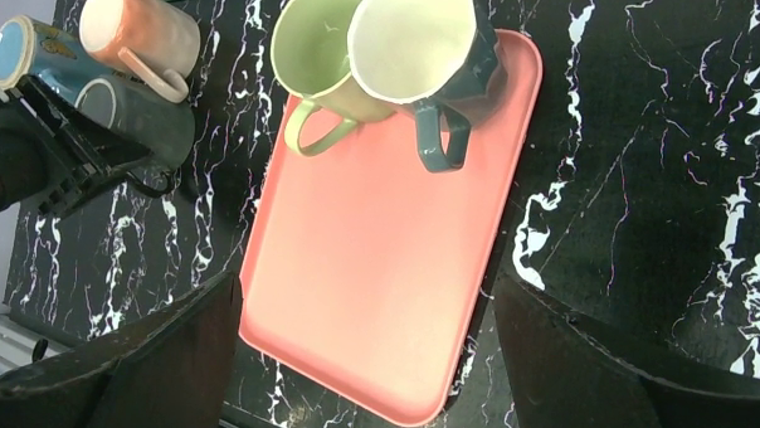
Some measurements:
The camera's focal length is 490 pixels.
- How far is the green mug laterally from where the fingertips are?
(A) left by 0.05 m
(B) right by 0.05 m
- (A) left by 0.05 m
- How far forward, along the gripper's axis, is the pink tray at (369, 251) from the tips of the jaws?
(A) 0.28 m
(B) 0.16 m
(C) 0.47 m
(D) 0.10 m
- (B) 0.16 m
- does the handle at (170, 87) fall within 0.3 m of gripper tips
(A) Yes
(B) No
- (B) No
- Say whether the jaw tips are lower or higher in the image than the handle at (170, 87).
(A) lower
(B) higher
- (A) lower
